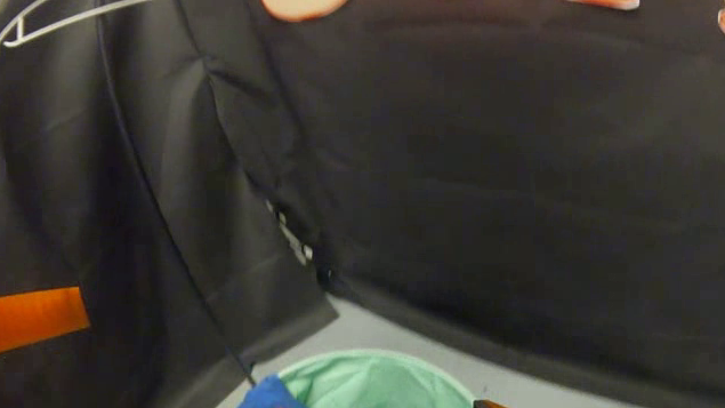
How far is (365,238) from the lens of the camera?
3.011 ft

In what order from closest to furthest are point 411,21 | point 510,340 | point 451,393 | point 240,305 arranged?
point 451,393
point 411,21
point 510,340
point 240,305

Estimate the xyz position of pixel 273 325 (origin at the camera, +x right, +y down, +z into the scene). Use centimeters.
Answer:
(-27.1, 40.2, 101.0)

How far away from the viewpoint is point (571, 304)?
656 mm

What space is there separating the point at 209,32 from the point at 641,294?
3.785 ft

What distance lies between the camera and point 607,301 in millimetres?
596

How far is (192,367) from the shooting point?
3.133 ft

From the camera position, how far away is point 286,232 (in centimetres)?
100.1

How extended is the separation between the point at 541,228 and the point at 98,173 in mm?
1032

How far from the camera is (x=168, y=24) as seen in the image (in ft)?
2.271

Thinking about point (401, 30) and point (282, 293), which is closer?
point (401, 30)

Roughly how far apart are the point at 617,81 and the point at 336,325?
40.34 inches

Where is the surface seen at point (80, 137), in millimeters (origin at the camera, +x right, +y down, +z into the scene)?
(-706, -228, 708)

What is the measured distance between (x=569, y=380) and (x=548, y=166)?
2.075 feet

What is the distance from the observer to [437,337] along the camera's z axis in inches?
37.00

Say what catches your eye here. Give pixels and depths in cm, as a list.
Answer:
- grey floor (554, 402): 70.6 cm

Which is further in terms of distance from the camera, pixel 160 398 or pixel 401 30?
pixel 160 398

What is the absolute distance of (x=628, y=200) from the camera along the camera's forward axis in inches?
19.93
